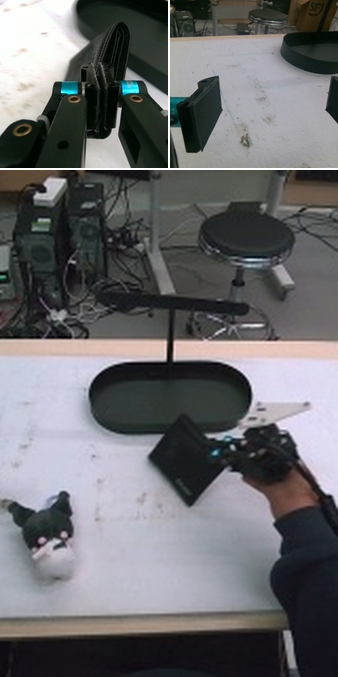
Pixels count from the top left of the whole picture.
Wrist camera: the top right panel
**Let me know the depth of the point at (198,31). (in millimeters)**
Somewhere near 1949 mm.

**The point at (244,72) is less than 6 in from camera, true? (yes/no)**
no

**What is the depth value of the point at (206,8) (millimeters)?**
Around 2427 mm.

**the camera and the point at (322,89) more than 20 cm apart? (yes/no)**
yes

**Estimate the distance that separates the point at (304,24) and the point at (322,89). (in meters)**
Close to 2.569 m.

